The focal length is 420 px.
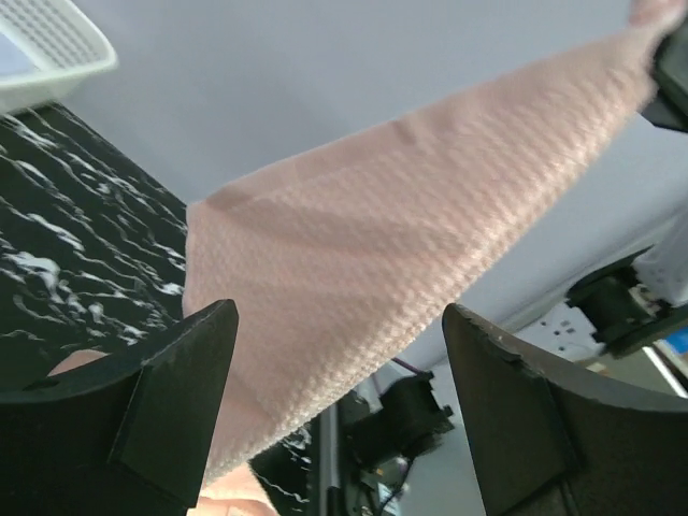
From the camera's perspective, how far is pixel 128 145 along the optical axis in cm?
60.1

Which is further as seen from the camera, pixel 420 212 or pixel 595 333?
pixel 595 333

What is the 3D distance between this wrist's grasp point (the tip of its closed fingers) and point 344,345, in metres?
0.035

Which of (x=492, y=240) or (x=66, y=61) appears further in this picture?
(x=66, y=61)

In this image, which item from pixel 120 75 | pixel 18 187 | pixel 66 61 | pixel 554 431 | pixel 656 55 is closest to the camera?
pixel 554 431

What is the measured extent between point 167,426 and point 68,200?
45.4 centimetres

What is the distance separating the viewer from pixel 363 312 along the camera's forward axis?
0.590 feet

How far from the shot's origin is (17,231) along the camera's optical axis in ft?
1.245

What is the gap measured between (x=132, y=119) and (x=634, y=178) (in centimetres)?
78.7

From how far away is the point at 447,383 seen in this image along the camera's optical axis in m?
0.496

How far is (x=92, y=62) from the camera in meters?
0.515

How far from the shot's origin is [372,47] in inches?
23.03

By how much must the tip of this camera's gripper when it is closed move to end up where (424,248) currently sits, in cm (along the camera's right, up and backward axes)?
(3.5, 2.5, -2.8)

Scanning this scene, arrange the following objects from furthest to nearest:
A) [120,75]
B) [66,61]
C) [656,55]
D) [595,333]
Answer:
[120,75], [66,61], [595,333], [656,55]

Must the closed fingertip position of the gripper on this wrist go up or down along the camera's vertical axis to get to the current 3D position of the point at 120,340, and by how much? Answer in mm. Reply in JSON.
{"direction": "down", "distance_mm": 55}

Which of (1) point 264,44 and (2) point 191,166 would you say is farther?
(2) point 191,166

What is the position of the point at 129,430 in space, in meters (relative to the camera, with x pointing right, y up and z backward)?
(-0.040, -0.031, -0.076)

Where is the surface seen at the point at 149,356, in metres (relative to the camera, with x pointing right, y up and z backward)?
(-0.043, -0.021, -0.091)

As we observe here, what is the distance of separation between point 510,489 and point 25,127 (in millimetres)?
583

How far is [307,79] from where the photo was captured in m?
0.607

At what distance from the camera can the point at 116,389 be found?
7.2 centimetres

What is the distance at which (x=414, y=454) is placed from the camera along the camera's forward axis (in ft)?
1.650

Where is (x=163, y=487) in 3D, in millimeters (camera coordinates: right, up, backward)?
(-40, -50, -91)

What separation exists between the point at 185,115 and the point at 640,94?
59.8 cm

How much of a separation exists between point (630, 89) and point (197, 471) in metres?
0.200

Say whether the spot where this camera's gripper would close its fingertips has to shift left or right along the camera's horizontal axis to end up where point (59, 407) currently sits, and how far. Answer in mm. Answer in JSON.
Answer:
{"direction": "left", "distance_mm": 38}

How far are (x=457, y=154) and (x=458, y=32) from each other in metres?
0.492
